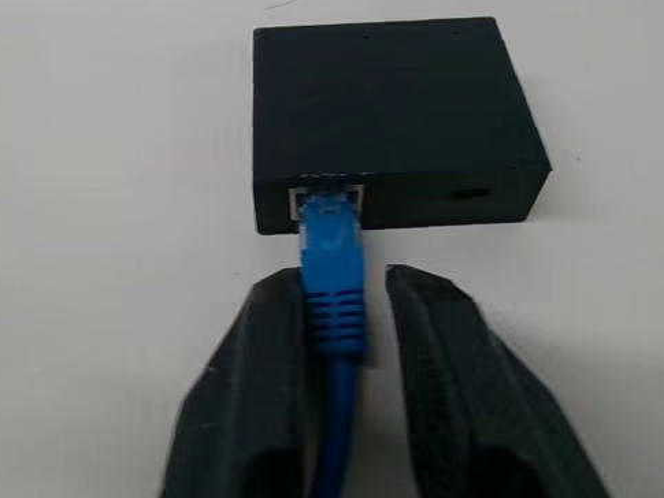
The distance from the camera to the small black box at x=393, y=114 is 10.5 centimetres.
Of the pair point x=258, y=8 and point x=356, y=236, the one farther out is point x=258, y=8.
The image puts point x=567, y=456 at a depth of 6.2 centimetres.
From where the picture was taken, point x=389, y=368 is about 9.6 centimetres away.
